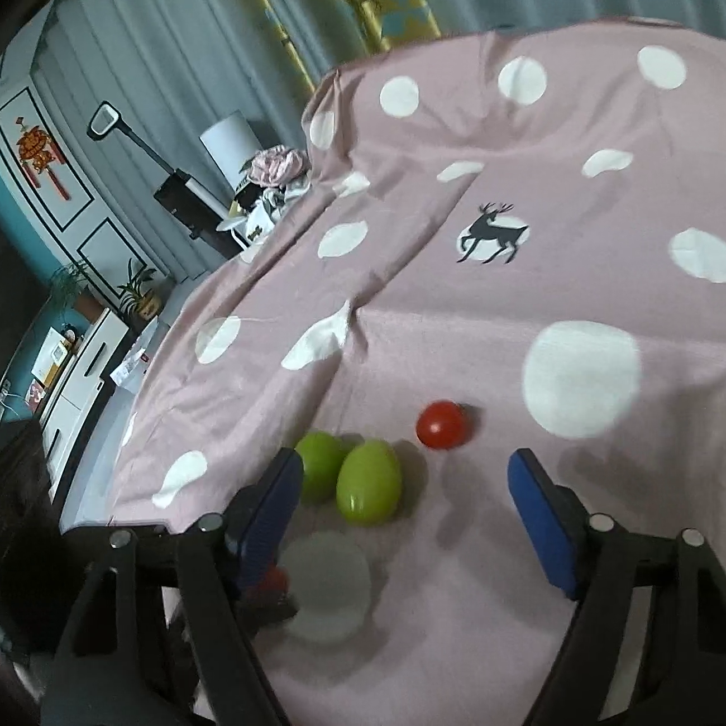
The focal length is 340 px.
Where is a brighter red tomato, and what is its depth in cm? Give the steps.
Location: (443, 424)
Endpoints: (416, 424), (469, 424)
Span in pixels = 469 - 416 = 53 px
Actual span ~ 3.0 cm
Depth = focal length * actual span / span in pixels = 340 * 3.0 / 53 = 19.2 cm
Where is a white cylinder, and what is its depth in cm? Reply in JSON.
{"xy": [229, 139], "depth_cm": 80.9}
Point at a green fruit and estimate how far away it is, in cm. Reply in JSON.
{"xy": [368, 487], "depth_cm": 16.4}
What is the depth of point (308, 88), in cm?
75.8
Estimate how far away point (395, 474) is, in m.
0.17
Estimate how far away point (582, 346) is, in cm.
17.3
